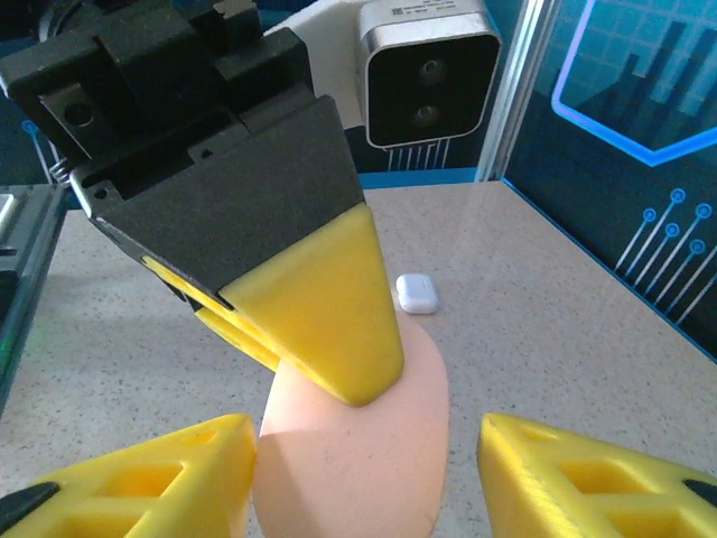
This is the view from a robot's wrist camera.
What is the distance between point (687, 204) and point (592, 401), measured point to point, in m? 0.290 metres
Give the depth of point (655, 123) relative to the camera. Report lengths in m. 0.557 metres
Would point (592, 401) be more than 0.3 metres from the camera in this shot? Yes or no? yes
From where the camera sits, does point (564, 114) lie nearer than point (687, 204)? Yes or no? no
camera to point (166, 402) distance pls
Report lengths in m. 0.382 metres
